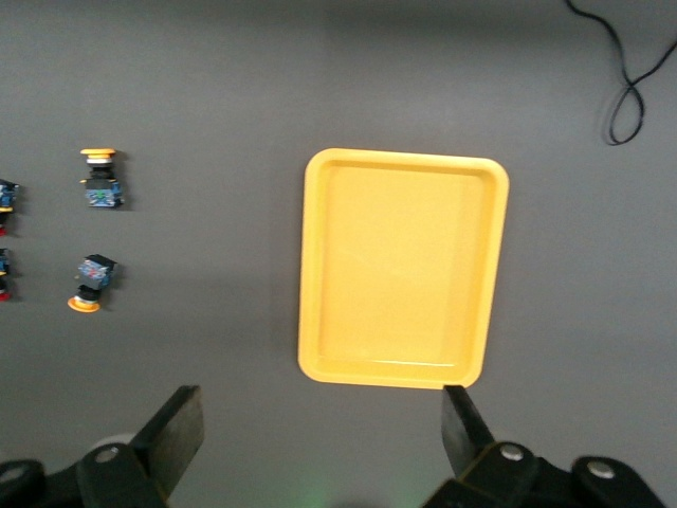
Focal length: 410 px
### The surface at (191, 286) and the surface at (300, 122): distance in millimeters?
286 mm.

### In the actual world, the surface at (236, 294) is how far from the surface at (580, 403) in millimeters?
555 mm.

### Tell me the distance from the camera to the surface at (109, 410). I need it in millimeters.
656 mm.

